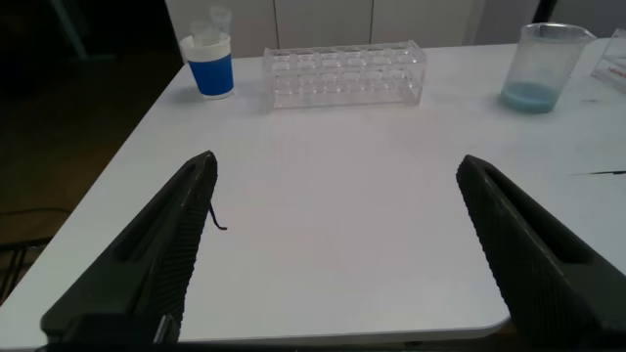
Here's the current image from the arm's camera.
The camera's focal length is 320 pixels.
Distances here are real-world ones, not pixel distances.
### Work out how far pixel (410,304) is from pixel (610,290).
about 20.5 cm

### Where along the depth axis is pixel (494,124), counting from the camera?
about 44.0 cm

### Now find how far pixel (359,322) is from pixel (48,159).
about 211.5 cm

